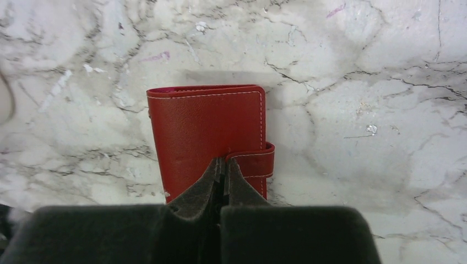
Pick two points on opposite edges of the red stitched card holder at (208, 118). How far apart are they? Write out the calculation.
Physical span ≈ 7.2 cm
Edges: (155, 145), (265, 140)
Span in the image = sqrt((265 - 155)^2 + (145 - 140)^2) = 110 px
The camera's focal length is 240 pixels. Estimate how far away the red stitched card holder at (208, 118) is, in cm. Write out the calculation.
Distance = focal length * physical span / span in the image = 240 * 7.2 / 110 = 15.7 cm
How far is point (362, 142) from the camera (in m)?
0.158
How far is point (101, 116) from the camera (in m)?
0.201
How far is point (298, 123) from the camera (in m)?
0.164
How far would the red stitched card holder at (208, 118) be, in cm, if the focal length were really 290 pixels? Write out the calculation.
Distance = focal length * physical span / span in the image = 290 * 7.2 / 110 = 19.0 cm
